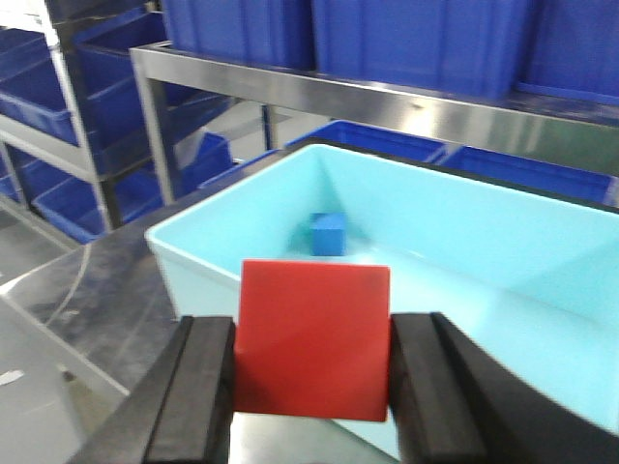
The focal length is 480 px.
> Quick check: width of the red cube @ 314,338? Report lengths in centimeters.
3.5 cm.
